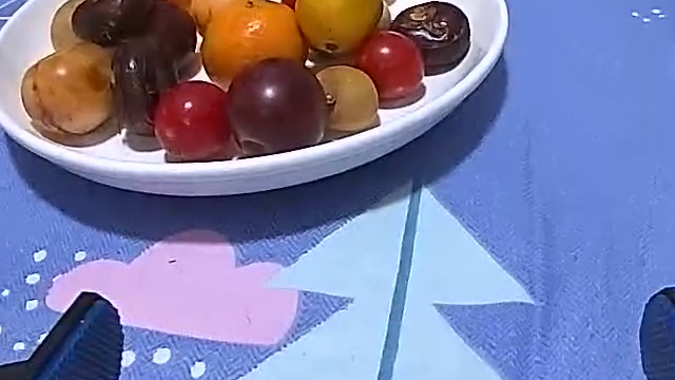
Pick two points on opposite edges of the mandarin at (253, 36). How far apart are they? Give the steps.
True span ≈ 4.4 cm
Edge pixels: (200, 54), (296, 23)
Span in pixels = √((296 - 200)² + (54 - 23)²) = 101 px
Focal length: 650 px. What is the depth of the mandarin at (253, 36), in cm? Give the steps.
Distance = focal length · true span / span in pixels = 650 · 4.4 / 101 = 28.3 cm
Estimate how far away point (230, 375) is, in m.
0.184
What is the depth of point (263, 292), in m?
0.211
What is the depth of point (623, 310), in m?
0.200
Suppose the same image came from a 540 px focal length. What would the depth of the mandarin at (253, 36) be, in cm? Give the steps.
Distance = focal length · true span / span in pixels = 540 · 4.4 / 101 = 23.5 cm
